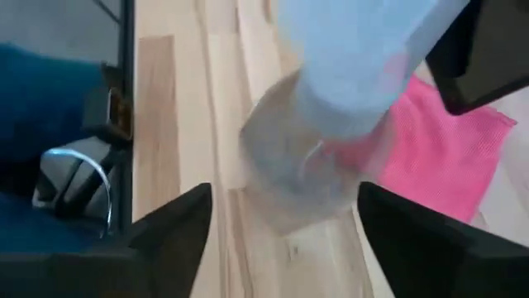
Question: how far is the soft bright pink-red microfiber cloth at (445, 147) off the gripper centerline, left or right? Round it. Say it as you would aloud.
Answer: nineteen centimetres to the right

Question: How far ahead of your fingertips is the soft bright pink-red microfiber cloth, counting only the way the gripper faces? Round it. Say it as you would aloud.
Answer: eighteen centimetres

